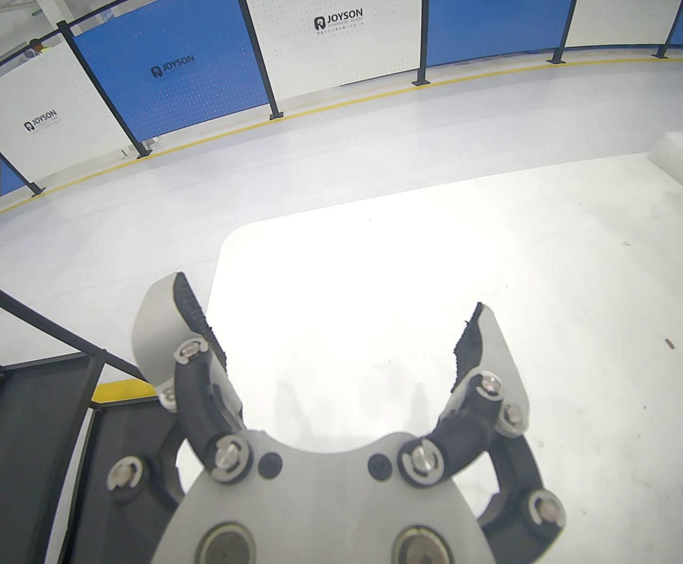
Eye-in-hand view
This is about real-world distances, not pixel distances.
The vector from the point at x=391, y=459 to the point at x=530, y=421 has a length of 0.22 m.
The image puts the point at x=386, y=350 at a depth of 0.26 m.
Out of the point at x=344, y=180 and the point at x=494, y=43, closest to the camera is the point at x=344, y=180.
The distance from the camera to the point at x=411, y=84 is 2.33 m.
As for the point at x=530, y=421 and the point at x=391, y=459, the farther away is the point at x=530, y=421.
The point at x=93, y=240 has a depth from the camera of 1.82 m.
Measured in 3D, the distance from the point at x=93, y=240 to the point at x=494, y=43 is 3.75 m.
